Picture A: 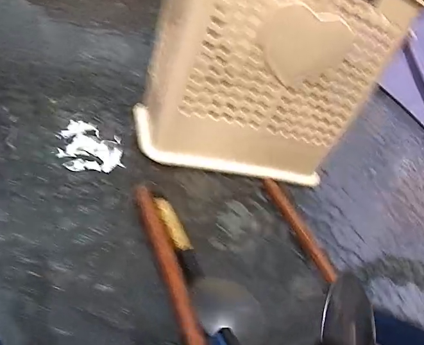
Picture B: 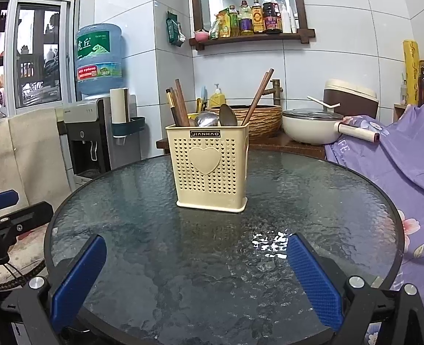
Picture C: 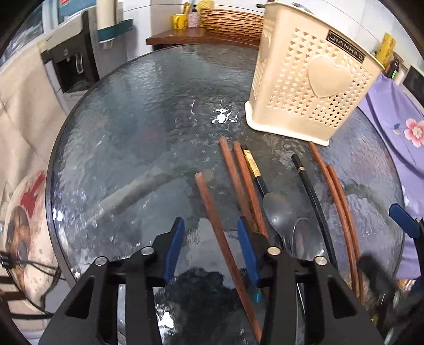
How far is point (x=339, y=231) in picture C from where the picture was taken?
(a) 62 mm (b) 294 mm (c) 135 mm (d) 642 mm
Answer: c
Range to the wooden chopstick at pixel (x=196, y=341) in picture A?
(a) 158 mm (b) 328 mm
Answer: a
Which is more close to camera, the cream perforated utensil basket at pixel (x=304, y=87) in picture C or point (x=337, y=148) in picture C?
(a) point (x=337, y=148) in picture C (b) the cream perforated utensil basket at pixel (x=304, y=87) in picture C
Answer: b
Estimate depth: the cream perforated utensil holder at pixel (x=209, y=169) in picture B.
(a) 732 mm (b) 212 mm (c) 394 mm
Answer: c
